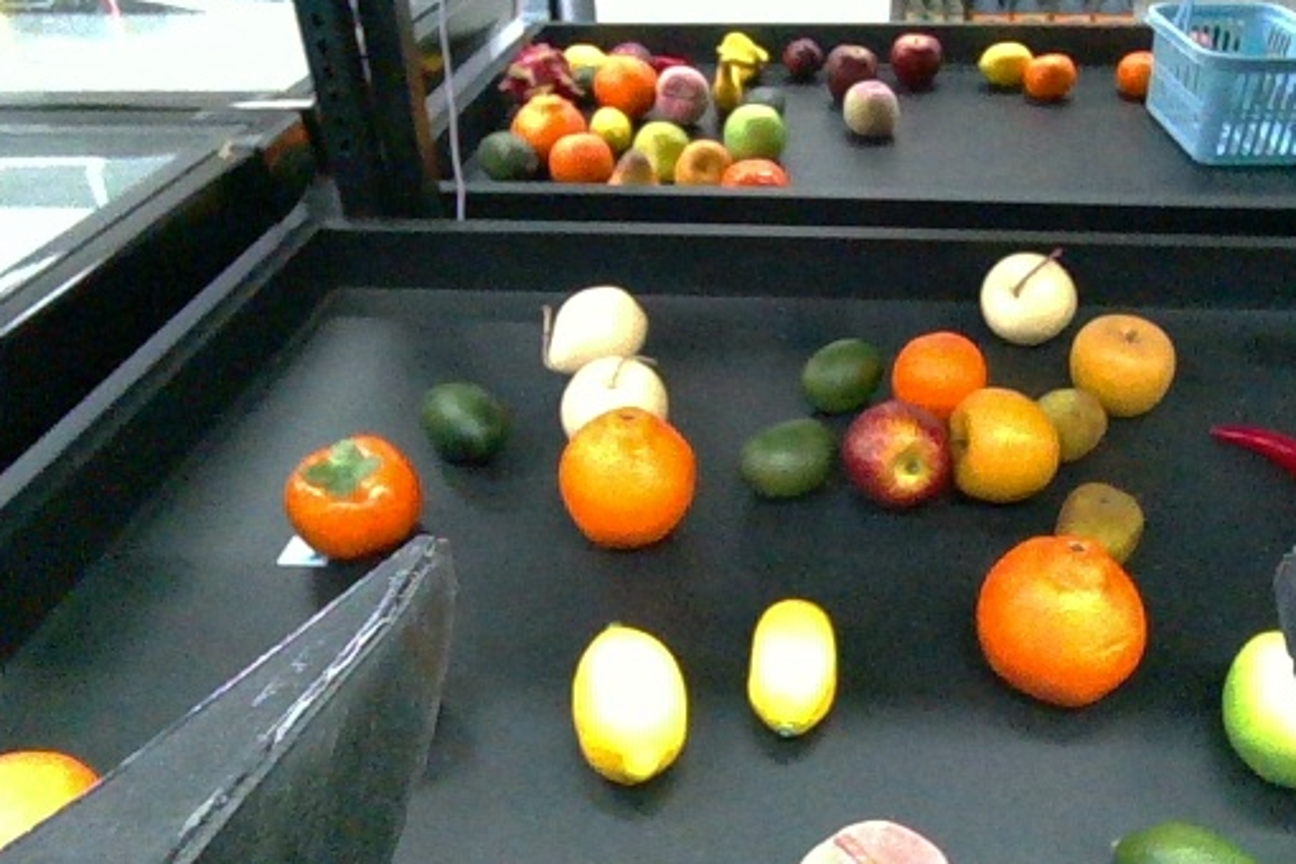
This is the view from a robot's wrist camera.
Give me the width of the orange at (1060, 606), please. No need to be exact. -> Probably around 10 cm.
